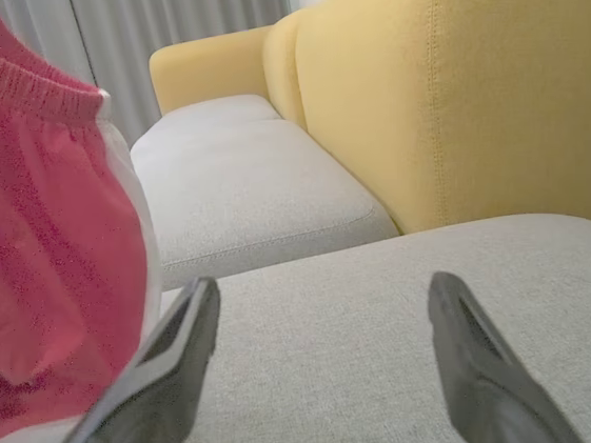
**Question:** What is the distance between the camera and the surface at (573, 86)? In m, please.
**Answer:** 0.634 m

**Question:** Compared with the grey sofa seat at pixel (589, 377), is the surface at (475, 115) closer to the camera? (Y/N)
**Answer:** N

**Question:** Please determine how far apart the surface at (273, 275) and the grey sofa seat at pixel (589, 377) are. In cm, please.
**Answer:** 29.1 cm

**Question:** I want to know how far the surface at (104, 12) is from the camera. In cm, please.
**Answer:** 358.5 cm

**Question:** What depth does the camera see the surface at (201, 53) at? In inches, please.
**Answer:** 113.3 in

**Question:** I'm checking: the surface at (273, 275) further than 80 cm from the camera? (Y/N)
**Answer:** N

